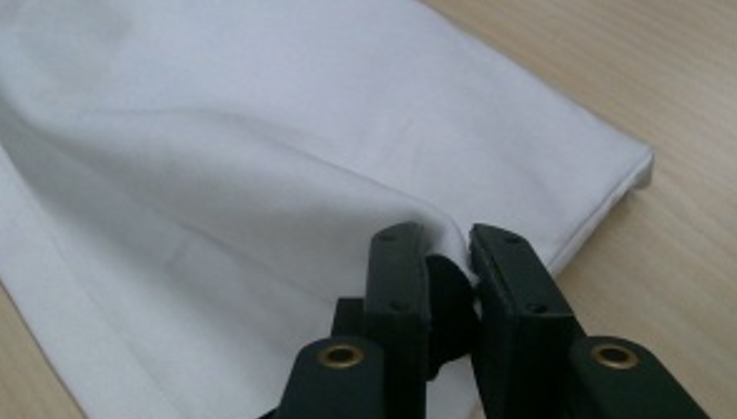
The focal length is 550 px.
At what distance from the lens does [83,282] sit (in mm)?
174

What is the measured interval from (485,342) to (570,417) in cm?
2.0

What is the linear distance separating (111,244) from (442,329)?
131mm

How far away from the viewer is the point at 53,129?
0.194 meters

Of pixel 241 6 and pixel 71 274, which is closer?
pixel 71 274

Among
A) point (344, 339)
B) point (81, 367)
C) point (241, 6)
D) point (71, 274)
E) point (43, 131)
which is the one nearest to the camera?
point (344, 339)

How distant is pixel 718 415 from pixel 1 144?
0.255m

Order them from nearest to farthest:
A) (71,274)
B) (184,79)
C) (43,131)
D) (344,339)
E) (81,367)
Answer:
1. (344,339)
2. (81,367)
3. (71,274)
4. (43,131)
5. (184,79)

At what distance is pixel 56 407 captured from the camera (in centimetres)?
14.9

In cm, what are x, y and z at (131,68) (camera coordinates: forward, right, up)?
(22.2, -9.3, 5.5)

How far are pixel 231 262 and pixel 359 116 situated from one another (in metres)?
0.073

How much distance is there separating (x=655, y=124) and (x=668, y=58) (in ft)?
0.157

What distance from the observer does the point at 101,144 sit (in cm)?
18.2

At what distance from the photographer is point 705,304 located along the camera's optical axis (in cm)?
16.6

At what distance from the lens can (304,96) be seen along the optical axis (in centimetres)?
21.2

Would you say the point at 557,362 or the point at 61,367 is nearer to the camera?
the point at 557,362

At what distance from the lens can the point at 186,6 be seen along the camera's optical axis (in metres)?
0.245

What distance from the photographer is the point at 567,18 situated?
265 mm

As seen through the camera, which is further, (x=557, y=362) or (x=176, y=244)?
(x=176, y=244)

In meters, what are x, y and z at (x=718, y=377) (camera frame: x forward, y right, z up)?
(0.151, 0.102, -0.049)

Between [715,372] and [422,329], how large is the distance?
12.6 centimetres

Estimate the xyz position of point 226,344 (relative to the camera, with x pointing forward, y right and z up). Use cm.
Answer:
(15.7, -4.0, -3.9)

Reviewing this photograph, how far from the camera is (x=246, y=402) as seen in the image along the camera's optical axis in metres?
0.141
